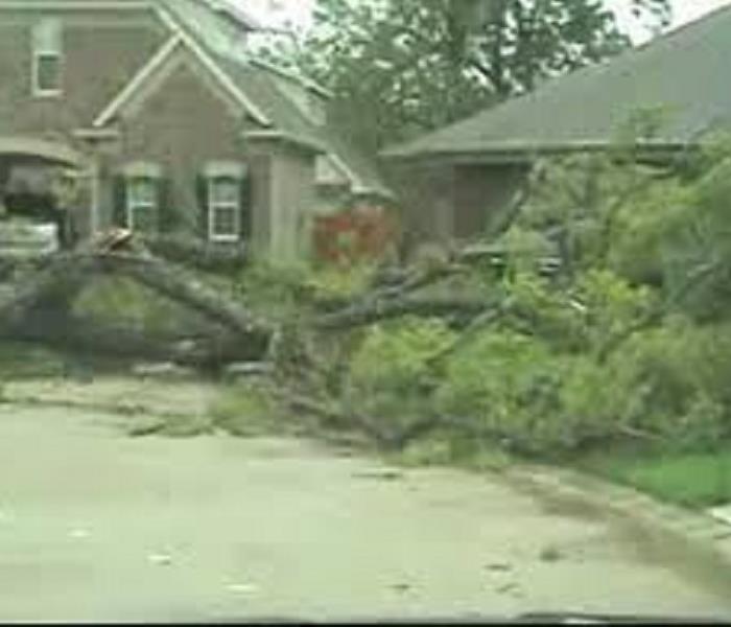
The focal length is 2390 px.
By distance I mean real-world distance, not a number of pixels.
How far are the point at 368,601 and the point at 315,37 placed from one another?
58.4 meters

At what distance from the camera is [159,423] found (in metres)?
23.1

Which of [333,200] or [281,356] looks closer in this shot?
[281,356]

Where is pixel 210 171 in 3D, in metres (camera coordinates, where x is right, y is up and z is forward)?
(-3.06, 2.79, 47.09)

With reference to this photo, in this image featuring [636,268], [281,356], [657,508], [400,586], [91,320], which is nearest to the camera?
[400,586]

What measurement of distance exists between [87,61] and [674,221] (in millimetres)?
31886

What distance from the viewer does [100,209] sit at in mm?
47812

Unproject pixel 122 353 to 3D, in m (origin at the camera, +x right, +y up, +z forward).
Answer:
(-2.85, -0.47, 28.02)

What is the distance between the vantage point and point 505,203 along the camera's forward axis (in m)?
33.2

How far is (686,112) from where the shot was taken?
106 feet

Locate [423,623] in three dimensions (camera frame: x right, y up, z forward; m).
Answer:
(0.15, -0.82, 6.33)

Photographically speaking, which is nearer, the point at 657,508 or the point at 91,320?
the point at 657,508

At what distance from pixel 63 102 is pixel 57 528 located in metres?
34.7

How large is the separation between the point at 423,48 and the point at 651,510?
49876 millimetres

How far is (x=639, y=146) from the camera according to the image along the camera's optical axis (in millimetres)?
22031

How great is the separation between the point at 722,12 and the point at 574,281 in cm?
1855

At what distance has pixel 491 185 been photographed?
34406mm

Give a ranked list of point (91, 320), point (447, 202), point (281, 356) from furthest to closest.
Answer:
point (447, 202) → point (91, 320) → point (281, 356)

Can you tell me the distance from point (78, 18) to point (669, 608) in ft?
127

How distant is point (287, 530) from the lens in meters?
14.9

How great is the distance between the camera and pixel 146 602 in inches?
453

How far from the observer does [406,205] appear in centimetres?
5956

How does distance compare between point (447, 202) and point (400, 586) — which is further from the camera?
point (447, 202)
